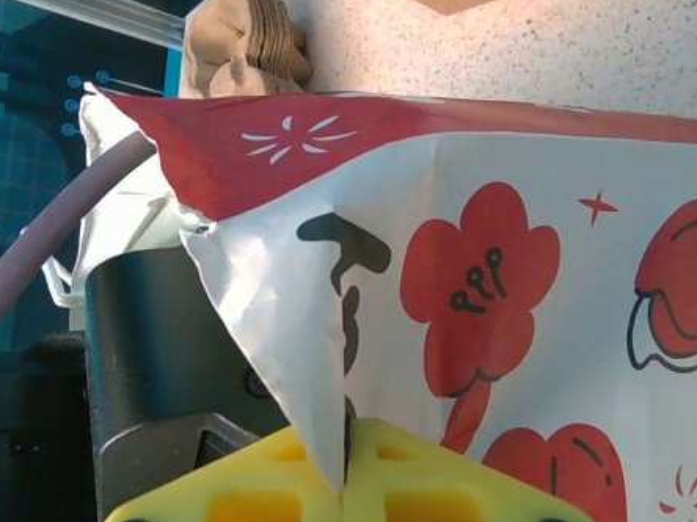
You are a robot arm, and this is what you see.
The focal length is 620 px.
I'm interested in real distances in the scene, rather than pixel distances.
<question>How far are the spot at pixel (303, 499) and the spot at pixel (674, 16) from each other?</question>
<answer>Around 35.6 cm.</answer>
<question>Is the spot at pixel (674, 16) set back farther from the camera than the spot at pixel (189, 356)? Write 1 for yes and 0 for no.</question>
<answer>1</answer>
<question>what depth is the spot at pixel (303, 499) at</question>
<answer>Around 7.0 cm.</answer>
